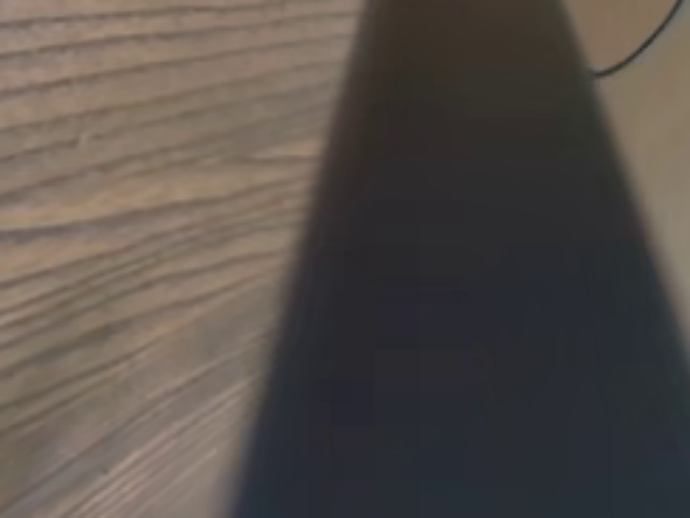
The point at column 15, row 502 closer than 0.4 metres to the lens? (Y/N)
Y

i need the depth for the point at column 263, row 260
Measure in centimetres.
Roughly 34 centimetres from the viewpoint.

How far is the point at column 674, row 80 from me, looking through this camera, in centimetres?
Approximately 90 centimetres.

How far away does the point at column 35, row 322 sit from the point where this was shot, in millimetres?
224 millimetres from the camera.

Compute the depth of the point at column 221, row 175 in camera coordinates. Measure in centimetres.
Maybe 29 centimetres.

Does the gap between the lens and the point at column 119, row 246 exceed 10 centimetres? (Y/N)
Y

